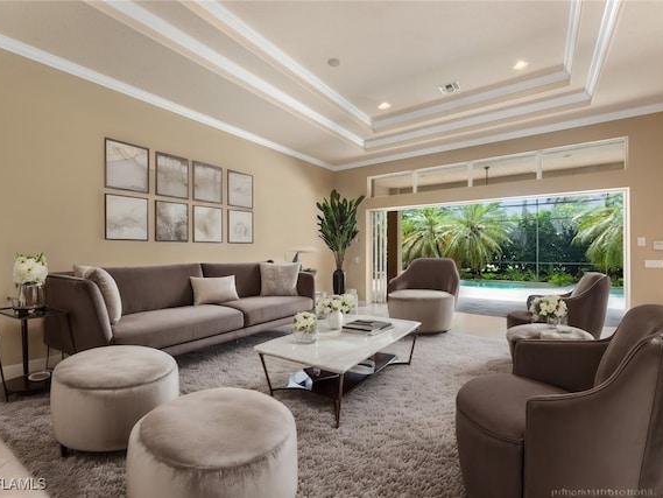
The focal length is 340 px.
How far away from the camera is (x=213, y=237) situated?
4773mm

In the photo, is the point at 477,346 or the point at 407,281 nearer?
the point at 477,346

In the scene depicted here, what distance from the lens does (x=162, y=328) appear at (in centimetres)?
289

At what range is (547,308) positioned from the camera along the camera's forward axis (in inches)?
102

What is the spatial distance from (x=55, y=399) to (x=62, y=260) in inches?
79.7

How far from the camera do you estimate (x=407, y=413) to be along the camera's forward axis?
221 cm

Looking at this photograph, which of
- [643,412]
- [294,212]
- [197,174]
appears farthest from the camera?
[294,212]

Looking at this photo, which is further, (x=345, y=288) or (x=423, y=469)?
(x=345, y=288)

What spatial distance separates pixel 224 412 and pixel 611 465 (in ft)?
4.58

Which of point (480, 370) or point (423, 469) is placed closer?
point (423, 469)

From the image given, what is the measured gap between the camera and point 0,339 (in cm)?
300

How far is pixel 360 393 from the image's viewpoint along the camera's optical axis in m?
2.51

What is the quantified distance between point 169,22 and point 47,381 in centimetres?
310

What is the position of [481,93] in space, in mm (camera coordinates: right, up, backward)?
(2025, 2085, -4514)

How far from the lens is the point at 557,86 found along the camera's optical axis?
4.04 meters

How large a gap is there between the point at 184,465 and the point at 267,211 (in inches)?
185

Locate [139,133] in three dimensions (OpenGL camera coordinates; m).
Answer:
(-2.21, 1.33, -3.95)

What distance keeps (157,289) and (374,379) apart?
246 centimetres

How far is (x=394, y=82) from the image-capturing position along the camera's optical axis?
4.19m

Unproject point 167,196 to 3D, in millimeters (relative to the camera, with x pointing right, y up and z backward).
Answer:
(-2024, 646, -4227)

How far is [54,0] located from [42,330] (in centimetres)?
275

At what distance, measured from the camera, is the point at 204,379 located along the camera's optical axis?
2845 mm

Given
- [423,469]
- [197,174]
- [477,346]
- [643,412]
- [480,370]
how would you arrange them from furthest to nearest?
[197,174]
[477,346]
[480,370]
[423,469]
[643,412]
